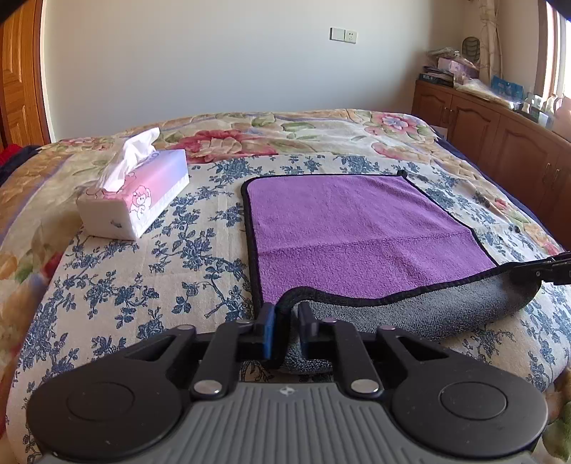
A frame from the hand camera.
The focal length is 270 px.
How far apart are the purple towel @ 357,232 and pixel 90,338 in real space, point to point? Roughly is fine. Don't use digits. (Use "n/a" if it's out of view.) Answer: twenty-seven centimetres
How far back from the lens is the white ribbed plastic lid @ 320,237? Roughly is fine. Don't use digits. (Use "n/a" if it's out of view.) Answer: n/a
